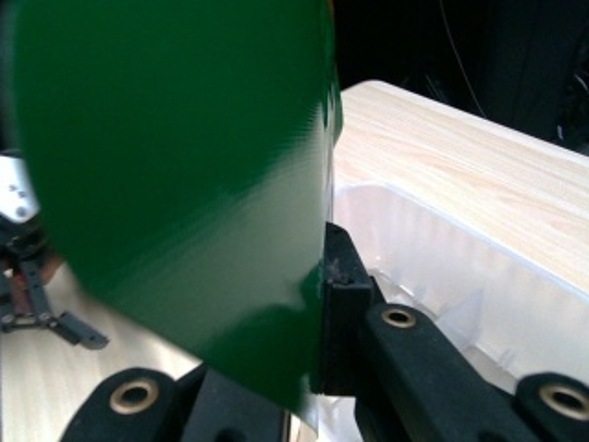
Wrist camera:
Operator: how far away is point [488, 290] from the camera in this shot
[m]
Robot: 0.269
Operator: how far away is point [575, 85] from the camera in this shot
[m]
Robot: 1.259
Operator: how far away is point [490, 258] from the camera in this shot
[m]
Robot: 0.257
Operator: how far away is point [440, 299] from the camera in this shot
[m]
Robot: 0.314
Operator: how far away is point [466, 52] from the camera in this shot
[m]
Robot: 1.375
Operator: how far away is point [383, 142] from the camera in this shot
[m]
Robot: 0.512
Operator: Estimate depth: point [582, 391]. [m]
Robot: 0.059
